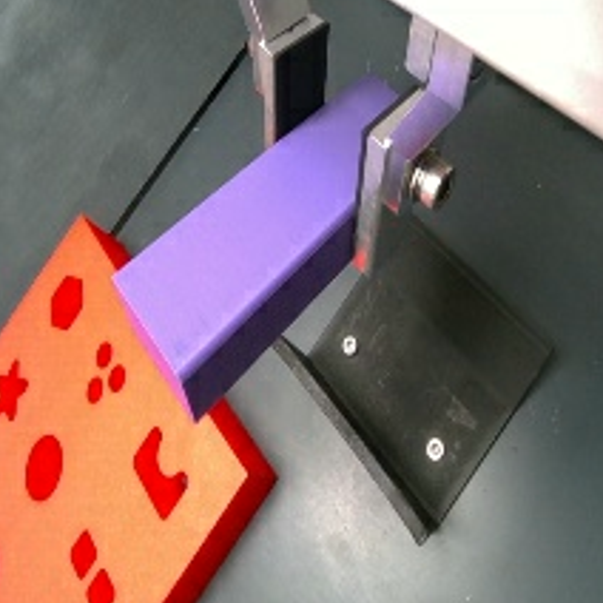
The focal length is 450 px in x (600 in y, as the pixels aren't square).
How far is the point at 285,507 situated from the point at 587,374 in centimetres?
20.2

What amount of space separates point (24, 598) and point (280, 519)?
7.10 inches

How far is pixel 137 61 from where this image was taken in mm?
390

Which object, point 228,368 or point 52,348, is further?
point 52,348

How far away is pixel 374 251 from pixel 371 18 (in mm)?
290

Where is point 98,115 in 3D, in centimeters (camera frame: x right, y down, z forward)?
(-18.0, -12.4, 39.1)

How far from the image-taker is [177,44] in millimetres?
395

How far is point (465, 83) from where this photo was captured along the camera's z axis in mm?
107

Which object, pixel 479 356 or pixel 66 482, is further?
pixel 66 482

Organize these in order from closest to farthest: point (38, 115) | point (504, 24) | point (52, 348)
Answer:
point (504, 24), point (52, 348), point (38, 115)

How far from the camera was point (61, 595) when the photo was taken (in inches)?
11.69

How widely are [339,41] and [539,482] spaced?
0.980ft

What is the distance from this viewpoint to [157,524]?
0.28 m

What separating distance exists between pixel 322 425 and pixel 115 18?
30.9cm

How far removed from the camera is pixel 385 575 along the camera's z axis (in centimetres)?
27.9

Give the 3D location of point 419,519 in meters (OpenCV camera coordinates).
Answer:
(0.058, 0.080, 0.218)

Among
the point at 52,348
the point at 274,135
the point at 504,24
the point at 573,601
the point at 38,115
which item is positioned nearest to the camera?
the point at 504,24

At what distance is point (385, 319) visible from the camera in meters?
0.31

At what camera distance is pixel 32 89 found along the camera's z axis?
373 millimetres

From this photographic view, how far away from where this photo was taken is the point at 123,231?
1.380 feet

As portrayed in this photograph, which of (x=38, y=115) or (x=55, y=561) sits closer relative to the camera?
(x=55, y=561)

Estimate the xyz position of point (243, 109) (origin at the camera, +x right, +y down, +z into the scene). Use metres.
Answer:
(-0.053, -0.131, 0.404)

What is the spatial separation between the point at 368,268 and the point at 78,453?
10.36 inches
